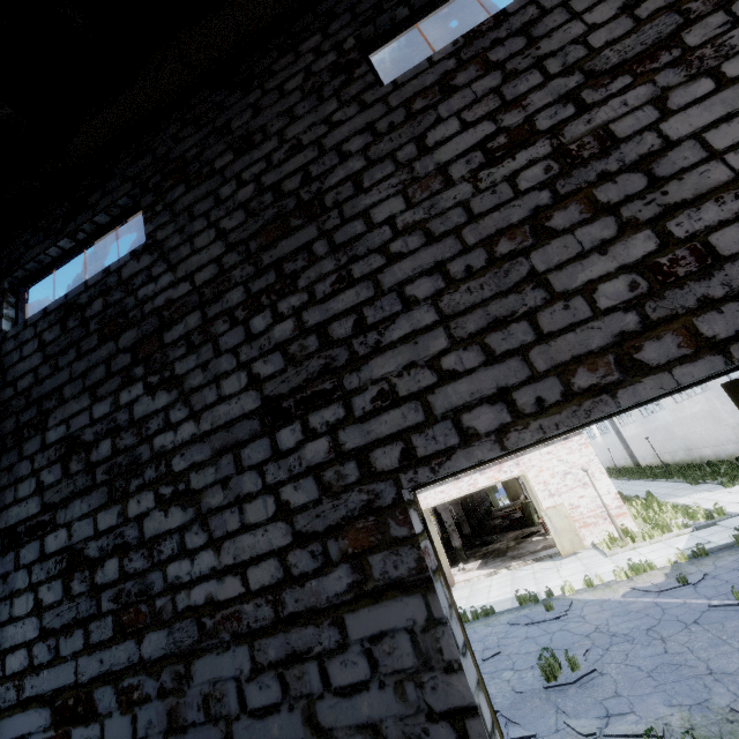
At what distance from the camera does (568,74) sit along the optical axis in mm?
3377

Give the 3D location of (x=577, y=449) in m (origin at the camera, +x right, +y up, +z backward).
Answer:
(10.66, -4.10, -18.89)

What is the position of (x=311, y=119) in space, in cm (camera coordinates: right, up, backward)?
(-70, 299, -443)

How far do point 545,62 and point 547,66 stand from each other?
52mm

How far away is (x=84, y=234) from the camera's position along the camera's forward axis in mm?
5723

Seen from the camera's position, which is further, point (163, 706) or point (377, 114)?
point (377, 114)

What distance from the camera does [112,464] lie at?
4.10 m

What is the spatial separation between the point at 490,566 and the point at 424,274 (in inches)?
849

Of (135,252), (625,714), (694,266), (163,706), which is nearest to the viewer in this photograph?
(694,266)

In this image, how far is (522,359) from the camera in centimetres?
287

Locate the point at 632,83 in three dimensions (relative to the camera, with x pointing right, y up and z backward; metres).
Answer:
(2.23, 2.43, -3.14)

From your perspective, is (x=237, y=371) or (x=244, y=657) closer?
(x=244, y=657)

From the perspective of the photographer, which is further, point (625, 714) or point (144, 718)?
point (625, 714)

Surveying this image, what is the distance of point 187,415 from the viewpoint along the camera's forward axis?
3.91 m

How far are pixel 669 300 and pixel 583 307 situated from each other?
0.53 meters

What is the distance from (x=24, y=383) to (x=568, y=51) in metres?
7.47

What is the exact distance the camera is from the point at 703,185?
2.75 m

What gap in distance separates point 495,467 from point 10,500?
1949 centimetres

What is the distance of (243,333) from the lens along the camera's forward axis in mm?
3934

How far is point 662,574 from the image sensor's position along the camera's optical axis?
1129 cm

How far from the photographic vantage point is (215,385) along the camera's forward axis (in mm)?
3881

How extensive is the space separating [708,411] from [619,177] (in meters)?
31.6

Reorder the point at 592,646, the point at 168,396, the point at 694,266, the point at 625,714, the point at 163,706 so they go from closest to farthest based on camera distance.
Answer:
the point at 694,266 → the point at 163,706 → the point at 168,396 → the point at 625,714 → the point at 592,646
